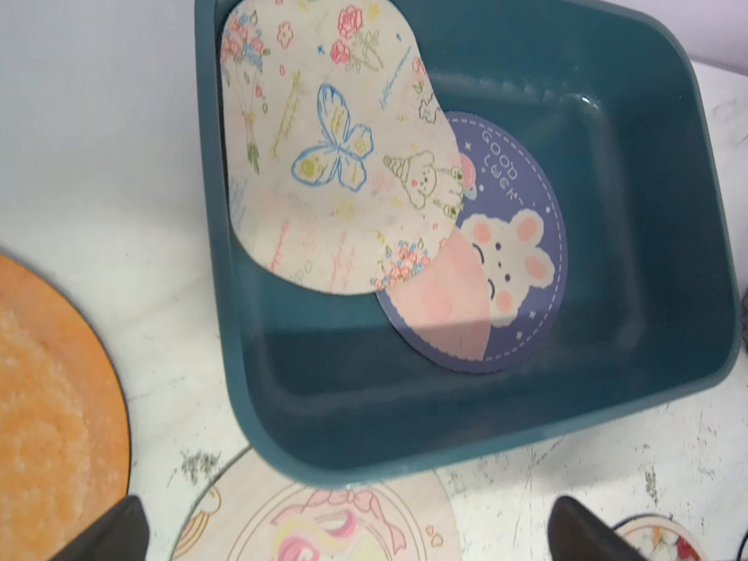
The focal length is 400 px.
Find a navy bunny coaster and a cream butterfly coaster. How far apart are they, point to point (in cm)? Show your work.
Navy bunny coaster: pixel (507, 251), depth: about 29.2 cm
Cream butterfly coaster: pixel (330, 147), depth: about 23.6 cm
Offset across the image: about 13.6 cm
Depth offset = 29.2 - 23.6 = 5.6 cm
Total distance = sqrt(offset across the image^2 + depth offset^2) = sqrt(13.6^2 + 5.6^2) = 14.7 cm
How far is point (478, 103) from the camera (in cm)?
30.4
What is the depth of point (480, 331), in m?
0.279
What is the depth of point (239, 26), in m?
0.199
